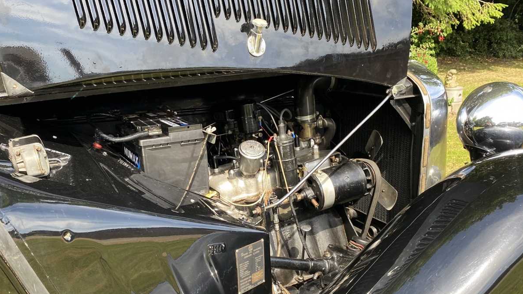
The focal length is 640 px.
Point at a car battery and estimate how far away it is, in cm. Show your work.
Location: (167, 148)
Opposite edges: (124, 117), (207, 179)
Size in the image = √((207 − 124)² + (179 − 117)²) = 104 px
Real size ≈ 25.5 cm
Depth = focal length × real size / size in the image = 640 × 25.5 / 104 = 156.9 cm
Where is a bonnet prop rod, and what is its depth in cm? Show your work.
Location: (327, 155)
Opposite edges: (264, 209), (391, 94)
Size in the image = √((391 − 264)² + (209 − 94)²) = 171 px
Real size ≈ 43.0 cm
Depth = focal length × real size / size in the image = 640 × 43.0 / 171 = 160.9 cm
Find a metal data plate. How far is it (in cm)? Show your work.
Location: (250, 266)
Opposite edges: (243, 293), (256, 241)
Size in the image = √((256 − 243)² + (293 − 241)²) = 54 px
Real size ≈ 11.6 cm
Depth = focal length × real size / size in the image = 640 × 11.6 / 54 = 137.5 cm
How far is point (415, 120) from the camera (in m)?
1.867
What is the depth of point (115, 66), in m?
1.303
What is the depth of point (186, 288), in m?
1.260
